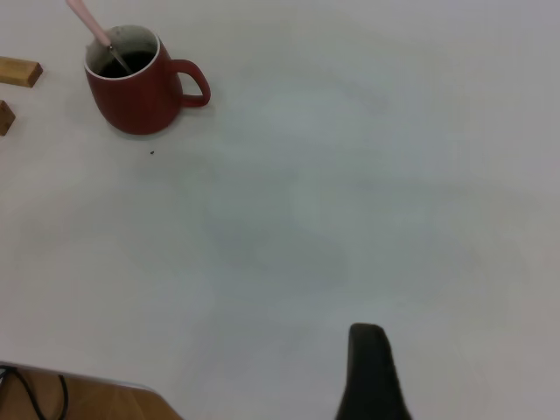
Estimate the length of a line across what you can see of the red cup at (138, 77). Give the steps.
True size ≈ 9.3 cm
Edge pixels: (96, 102), (171, 59)
Size in pixels = √((171 − 96)² + (102 − 59)²) = 86 px
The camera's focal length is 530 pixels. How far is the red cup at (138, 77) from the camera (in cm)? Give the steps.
Distance from the camera = focal length × true size ÷ size in pixels = 530 × 9.3 ÷ 86 = 57.3 cm
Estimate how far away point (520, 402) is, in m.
0.45
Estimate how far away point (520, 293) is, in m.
0.50
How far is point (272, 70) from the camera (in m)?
0.65
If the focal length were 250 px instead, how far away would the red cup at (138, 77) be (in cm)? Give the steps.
Distance from the camera = focal length × true size ÷ size in pixels = 250 × 9.3 ÷ 86 = 27.0 cm
